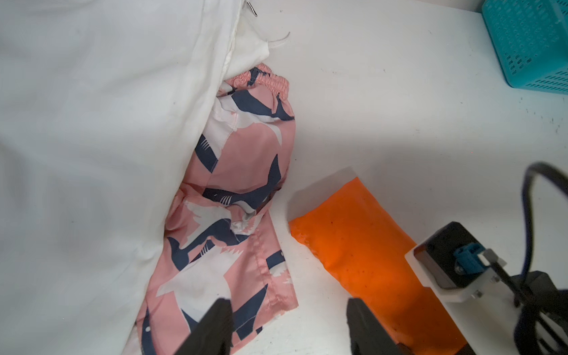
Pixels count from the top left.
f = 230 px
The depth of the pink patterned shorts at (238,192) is 9.5 in.
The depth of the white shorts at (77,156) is 8.2 in.
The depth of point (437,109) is 14.2 in.
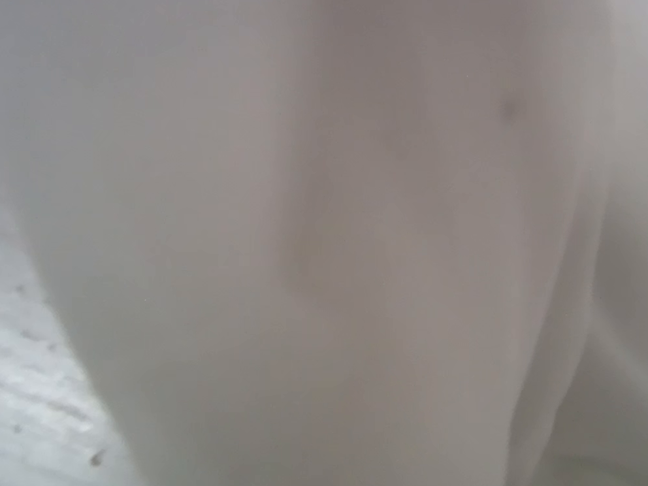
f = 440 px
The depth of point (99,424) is 3.5 in.
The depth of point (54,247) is 3.5 in.
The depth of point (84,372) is 3.5 in.
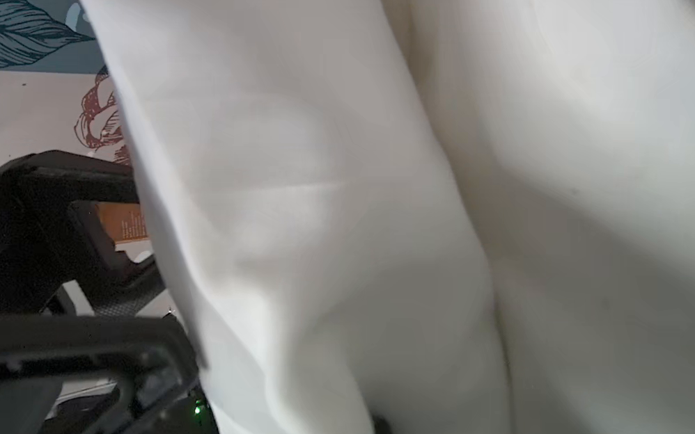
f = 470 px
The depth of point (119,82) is 2.8 in.
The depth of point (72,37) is 20.3 in.
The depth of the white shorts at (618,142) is 2.1 in.
